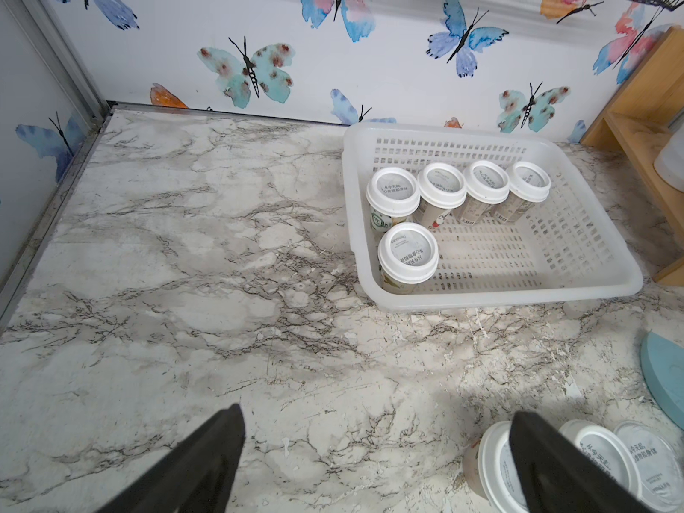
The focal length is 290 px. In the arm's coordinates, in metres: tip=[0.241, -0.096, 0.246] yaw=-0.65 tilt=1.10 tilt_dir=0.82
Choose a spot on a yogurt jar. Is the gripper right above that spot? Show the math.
Yogurt jar: at (407, 248)
Spot straight below the gripper: (332, 461)
Error right in the image ≈ 0.064 m
Error up in the image ≈ 0.185 m
Image right, in the arm's axes = (cos(yaw), sin(yaw)) = (cos(-0.65), sin(-0.65)) = (0.796, -0.605)
Image up, in the arm's axes = (-sin(yaw), cos(yaw)) = (0.605, 0.796)
Move = error right · image right + error up · image up = 0.064 · (0.796, -0.605) + 0.185 · (0.605, 0.796) = (0.163, 0.109) m
New position = tip + move = (0.241, -0.096) + (0.163, 0.109) = (0.404, 0.013) m
Length of the move = √(0.163² + 0.109²) = 0.196 m
Lined up (within 0.02 m)? 0.196 ≥ 0.02, so no
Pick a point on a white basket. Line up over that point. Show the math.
White basket: at (552, 257)
Spot straight below the gripper: (332, 461)
Error right in the image ≈ 0.298 m
Error up in the image ≈ 0.232 m
Image right, in the arm's axes = (cos(yaw), sin(yaw)) = (cos(-0.65), sin(-0.65)) = (0.796, -0.605)
Image up, in the arm's axes = (-sin(yaw), cos(yaw)) = (0.605, 0.796)
Move = error right · image right + error up · image up = 0.298 · (0.796, -0.605) + 0.232 · (0.605, 0.796) = (0.378, 0.004) m
New position = tip + move = (0.241, -0.096) + (0.378, 0.004) = (0.619, -0.092) m
Length of the move = √(0.378² + 0.004²) = 0.378 m
Lined up to begin with (within 0.02 m)? 0.378 ≥ 0.02, so no
